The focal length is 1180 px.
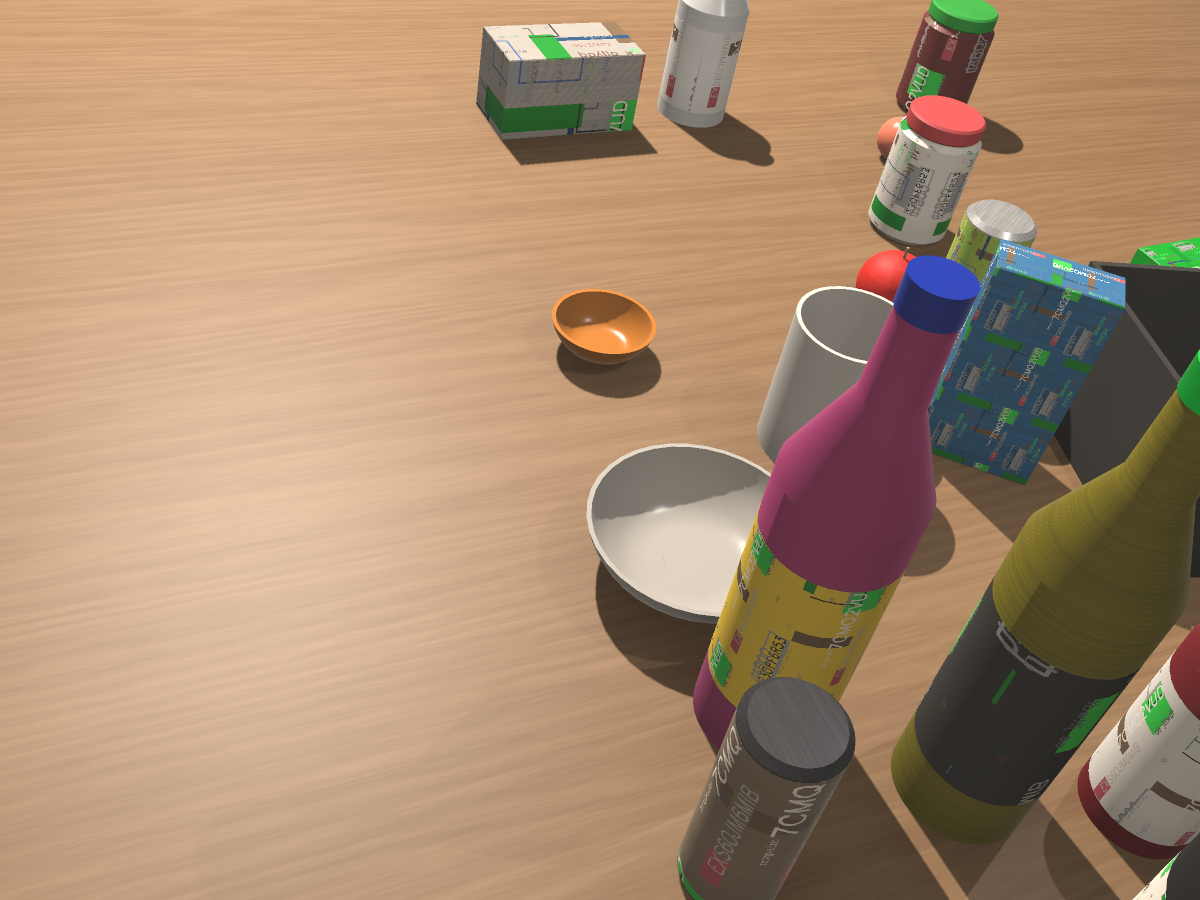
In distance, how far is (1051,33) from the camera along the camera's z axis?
151.9 cm

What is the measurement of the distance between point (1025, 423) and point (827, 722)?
394mm

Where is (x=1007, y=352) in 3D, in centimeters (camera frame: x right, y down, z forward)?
(27.4, -6.5, 79.6)

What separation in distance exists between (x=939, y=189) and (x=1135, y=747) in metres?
0.563

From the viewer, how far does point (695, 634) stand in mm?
709

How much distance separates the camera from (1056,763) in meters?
0.585

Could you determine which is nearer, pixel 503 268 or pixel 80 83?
pixel 503 268

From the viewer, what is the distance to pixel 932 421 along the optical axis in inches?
33.45

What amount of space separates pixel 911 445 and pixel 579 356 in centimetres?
39.2

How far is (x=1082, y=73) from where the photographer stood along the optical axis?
4.719ft

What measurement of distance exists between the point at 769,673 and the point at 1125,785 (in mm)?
207

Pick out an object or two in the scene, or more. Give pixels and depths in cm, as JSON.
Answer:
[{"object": "bowl", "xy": [603, 325], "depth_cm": 90.9}]

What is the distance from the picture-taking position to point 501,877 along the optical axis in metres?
0.580

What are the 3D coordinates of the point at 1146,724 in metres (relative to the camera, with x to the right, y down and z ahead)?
(0.282, 0.142, 0.612)

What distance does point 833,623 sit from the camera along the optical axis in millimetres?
564

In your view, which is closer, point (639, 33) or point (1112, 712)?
point (1112, 712)

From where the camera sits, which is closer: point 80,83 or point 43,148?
point 43,148

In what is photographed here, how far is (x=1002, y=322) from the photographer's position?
2.571 feet
